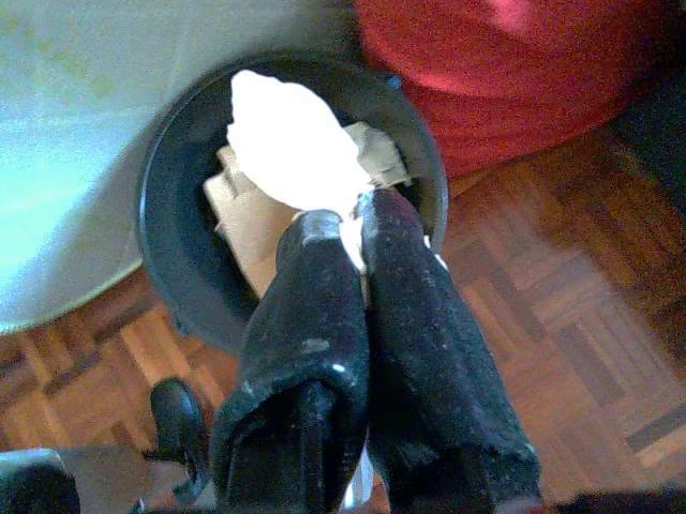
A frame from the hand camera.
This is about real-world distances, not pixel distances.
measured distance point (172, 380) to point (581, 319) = 0.630 m
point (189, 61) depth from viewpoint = 0.390 m
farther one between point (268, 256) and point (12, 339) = point (12, 339)
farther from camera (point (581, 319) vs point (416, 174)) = point (581, 319)
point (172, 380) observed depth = 0.660 m
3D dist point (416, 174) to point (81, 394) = 0.633 m
